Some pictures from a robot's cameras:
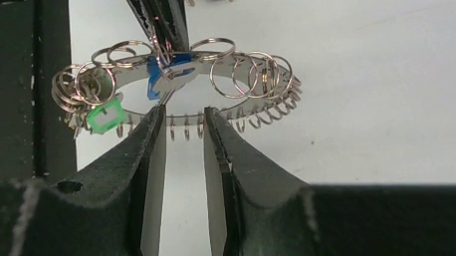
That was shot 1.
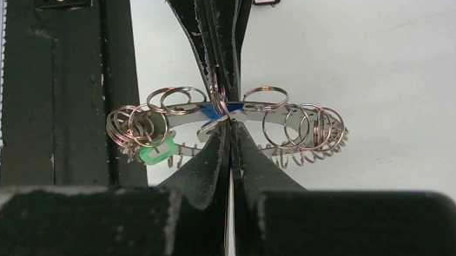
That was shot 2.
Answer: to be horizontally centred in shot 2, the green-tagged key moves right.
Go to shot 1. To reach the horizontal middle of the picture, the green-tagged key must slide right.
